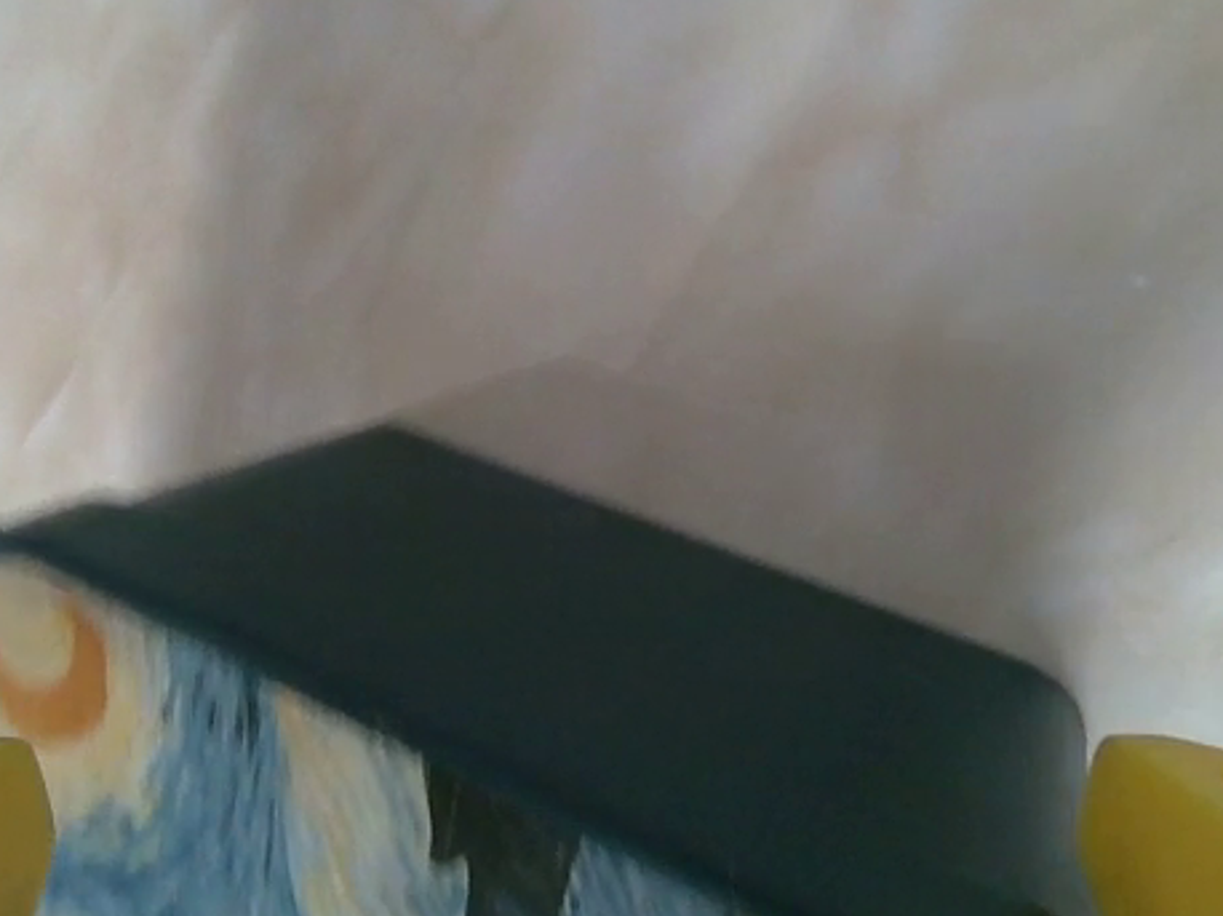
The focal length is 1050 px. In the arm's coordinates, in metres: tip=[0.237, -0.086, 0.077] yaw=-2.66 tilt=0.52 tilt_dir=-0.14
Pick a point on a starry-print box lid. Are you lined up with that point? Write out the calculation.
Starry-print box lid: pixel (732, 754)
Spot straight below the gripper: (626, 719)
Error right in the picture ≈ 0.012 m
Error up in the picture ≈ -0.001 m
Picture right, in the arm's axes = (cos(yaw), sin(yaw)) = (cos(-2.66), sin(-2.66)) = (-0.886, -0.463)
Picture up, in the arm's axes = (-sin(yaw), cos(yaw)) = (0.463, -0.886)
Move = error right × picture right + error up × picture up = 0.012 × (-0.886, -0.463) + (-0.001) × (0.463, -0.886) = (-0.011, -0.005) m
Target = tip + move = (0.237, -0.086) + (-0.011, -0.005) = (0.226, -0.091) m
Distance to move = √((-0.011)² + (-0.005)²) = 0.012 m
Lined up (within 0.02 m)? 0.012 < 0.02, so yes
